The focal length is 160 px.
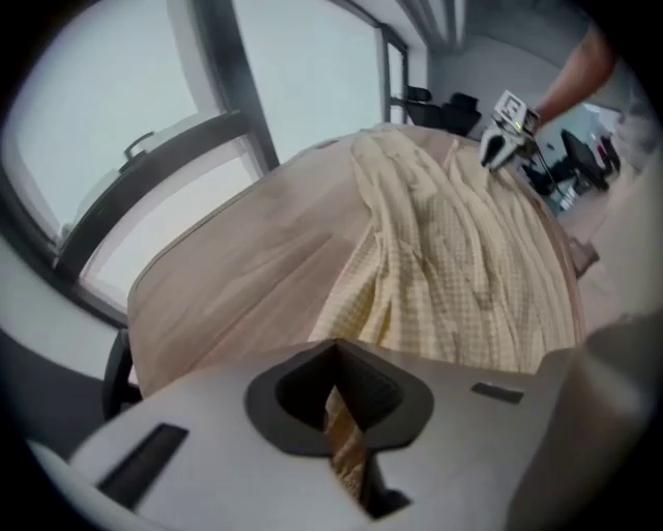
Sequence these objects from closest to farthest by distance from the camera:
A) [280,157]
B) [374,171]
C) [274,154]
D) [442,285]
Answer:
[442,285], [374,171], [274,154], [280,157]

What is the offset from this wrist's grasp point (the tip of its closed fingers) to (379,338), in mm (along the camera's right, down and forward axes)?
(29, 4, 1)

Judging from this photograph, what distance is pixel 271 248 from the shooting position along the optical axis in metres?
0.187

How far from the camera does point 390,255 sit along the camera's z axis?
0.150 metres

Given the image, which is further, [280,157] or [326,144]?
[280,157]

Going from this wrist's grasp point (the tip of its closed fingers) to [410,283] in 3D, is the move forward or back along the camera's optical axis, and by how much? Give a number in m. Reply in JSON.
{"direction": "forward", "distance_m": 0.021}

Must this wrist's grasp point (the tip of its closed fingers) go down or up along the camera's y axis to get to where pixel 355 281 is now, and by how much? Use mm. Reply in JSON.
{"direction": "up", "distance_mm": 37}

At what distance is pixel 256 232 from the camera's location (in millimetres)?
210

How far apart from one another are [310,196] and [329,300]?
189 millimetres

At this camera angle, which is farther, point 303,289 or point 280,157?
point 280,157

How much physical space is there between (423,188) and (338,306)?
22.5cm

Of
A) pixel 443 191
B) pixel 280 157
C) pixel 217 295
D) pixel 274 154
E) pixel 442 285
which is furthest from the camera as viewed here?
pixel 280 157

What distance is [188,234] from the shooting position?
0.801 ft

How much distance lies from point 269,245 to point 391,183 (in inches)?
8.41

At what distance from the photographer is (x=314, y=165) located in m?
0.345

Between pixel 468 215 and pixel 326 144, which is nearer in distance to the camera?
pixel 468 215

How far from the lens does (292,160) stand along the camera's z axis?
397mm

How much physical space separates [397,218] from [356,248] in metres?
0.070

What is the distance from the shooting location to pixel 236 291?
0.503ft

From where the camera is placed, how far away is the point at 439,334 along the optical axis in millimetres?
100

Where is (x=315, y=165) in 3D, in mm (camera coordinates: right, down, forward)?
(-41, -241, 344)

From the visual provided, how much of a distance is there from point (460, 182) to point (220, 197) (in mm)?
798

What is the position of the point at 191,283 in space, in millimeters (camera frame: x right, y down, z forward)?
(-191, 27, 168)

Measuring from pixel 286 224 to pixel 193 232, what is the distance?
211 mm

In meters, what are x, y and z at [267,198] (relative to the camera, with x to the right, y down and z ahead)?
(-0.121, -0.123, 0.269)

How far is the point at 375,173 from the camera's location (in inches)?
10.69

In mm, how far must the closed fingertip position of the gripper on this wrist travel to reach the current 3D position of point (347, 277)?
56
